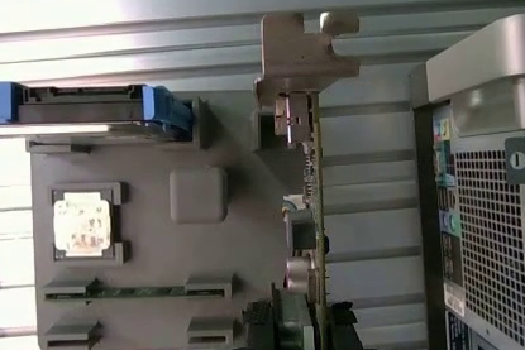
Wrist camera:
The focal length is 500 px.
Tell me how wide the metal-framed square processor socket at pixel (84,209) is. Answer: 4.9 centimeters
The metal-framed square processor socket at pixel (84,209) — depth? Answer: 38.3 centimeters
